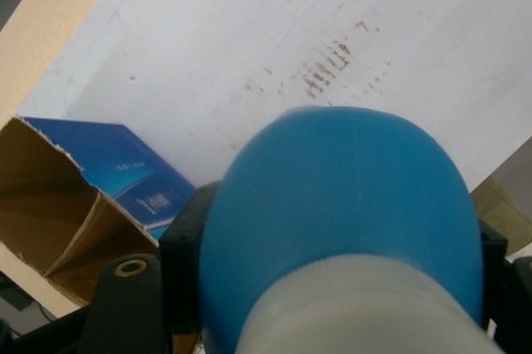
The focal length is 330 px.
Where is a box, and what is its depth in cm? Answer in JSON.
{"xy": [75, 193], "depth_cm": 41.0}
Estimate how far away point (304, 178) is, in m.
0.07
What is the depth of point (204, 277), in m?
0.08
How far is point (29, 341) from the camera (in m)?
0.06
